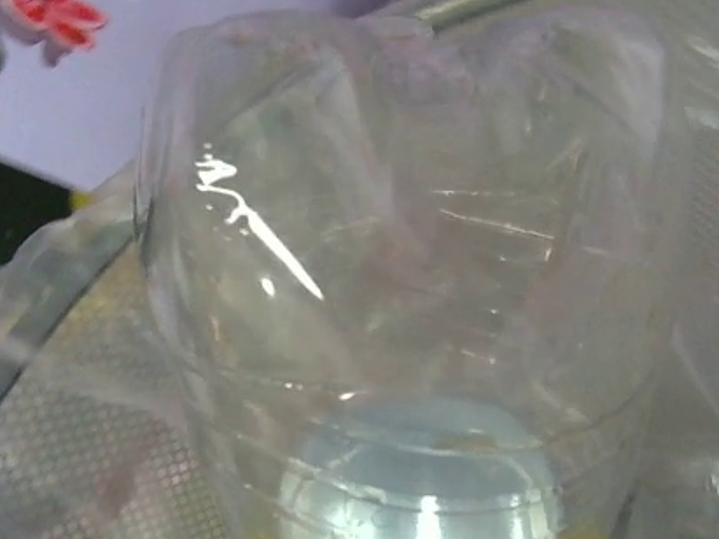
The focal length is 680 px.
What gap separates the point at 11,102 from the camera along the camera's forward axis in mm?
664

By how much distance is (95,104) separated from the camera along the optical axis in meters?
0.708

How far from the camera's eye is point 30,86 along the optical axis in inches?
26.35

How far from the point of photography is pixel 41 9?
25.82 inches

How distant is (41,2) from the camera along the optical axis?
65.4 cm

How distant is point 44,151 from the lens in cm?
69.3
